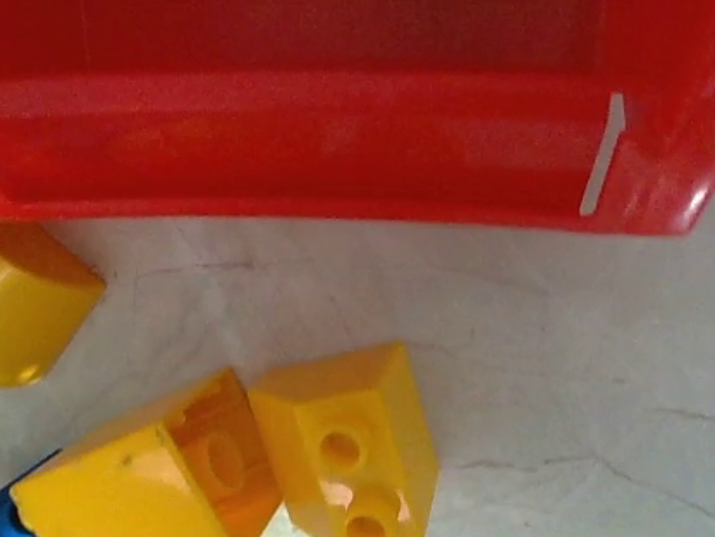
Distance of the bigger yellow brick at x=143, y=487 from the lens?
12.5 cm

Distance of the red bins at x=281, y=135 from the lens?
9.4 cm

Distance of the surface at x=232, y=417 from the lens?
13.9 cm

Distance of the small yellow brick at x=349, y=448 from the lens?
11.6 cm

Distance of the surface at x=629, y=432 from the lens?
13.4 cm

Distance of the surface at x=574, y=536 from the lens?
14.1 cm

